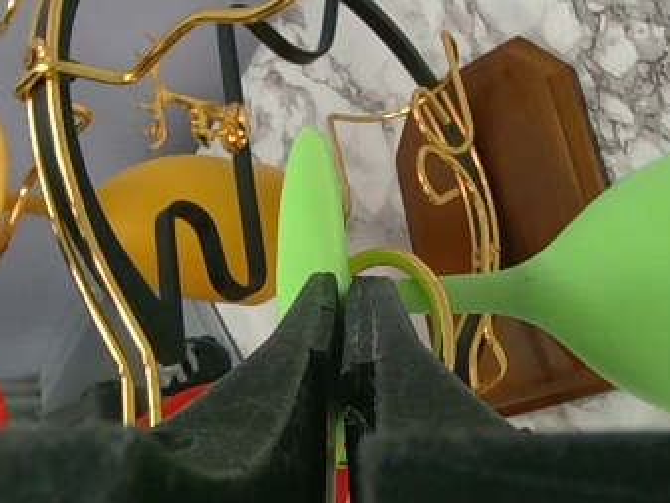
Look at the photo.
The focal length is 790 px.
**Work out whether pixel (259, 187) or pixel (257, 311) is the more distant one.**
Pixel (257, 311).

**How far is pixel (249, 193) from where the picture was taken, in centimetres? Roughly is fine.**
Approximately 32 cm.

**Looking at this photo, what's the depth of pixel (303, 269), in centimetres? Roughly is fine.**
Approximately 17 cm.

